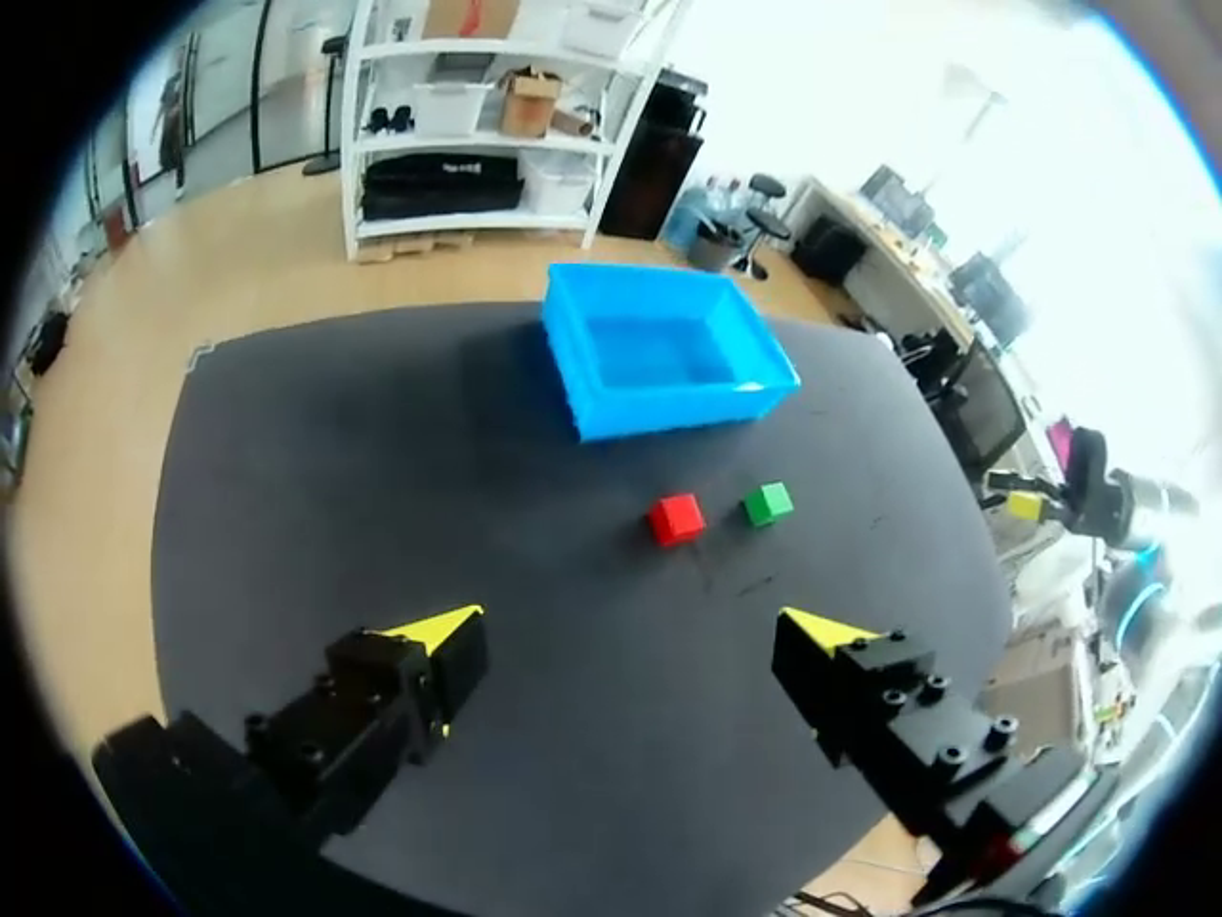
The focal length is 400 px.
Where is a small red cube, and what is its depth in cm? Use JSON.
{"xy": [676, 520], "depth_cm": 30.5}
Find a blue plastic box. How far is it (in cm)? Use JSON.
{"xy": [659, 348], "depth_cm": 43.0}
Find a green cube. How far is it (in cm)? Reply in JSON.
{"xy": [770, 501], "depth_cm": 34.5}
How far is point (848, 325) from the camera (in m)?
2.349
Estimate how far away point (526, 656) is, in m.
0.247
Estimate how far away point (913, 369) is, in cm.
163.7
